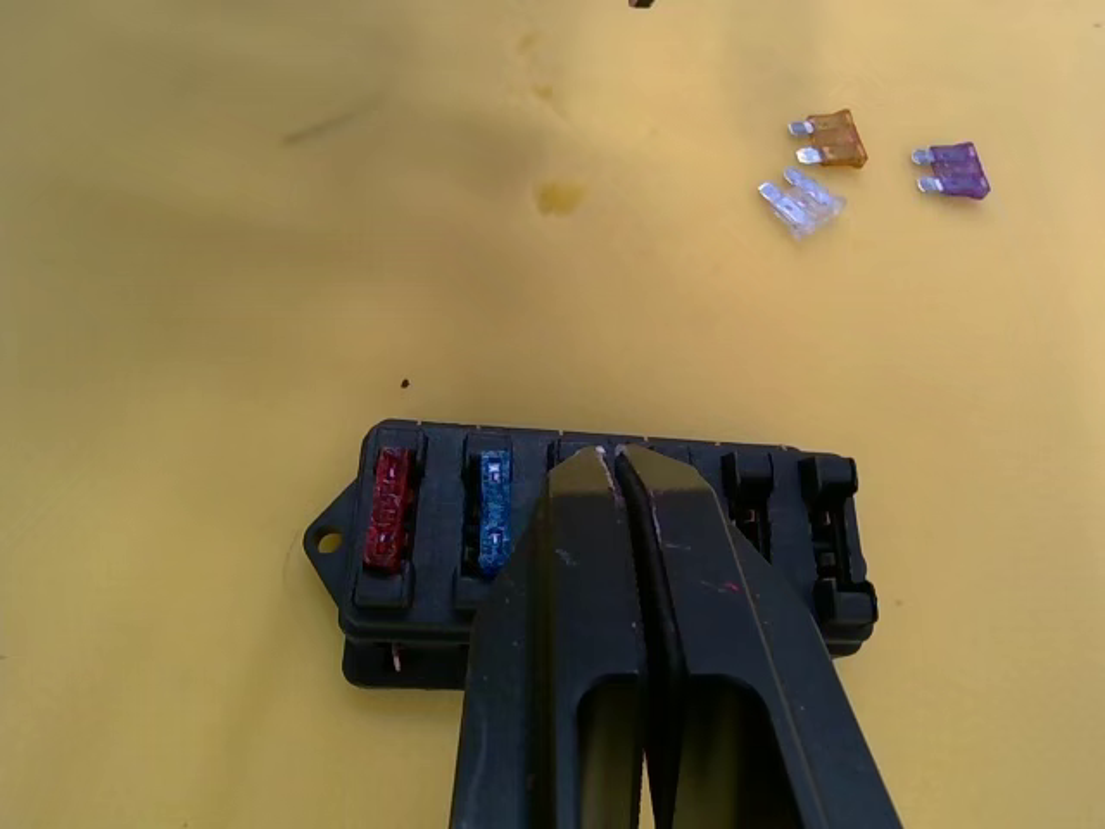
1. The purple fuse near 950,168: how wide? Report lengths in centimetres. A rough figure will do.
approx. 2 cm
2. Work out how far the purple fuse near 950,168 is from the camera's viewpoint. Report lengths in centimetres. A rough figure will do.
approx. 20 cm
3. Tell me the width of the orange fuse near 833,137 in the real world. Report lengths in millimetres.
approx. 17 mm
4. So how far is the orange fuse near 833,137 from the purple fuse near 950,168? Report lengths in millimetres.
approx. 37 mm
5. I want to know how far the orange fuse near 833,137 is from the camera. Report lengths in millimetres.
approx. 192 mm
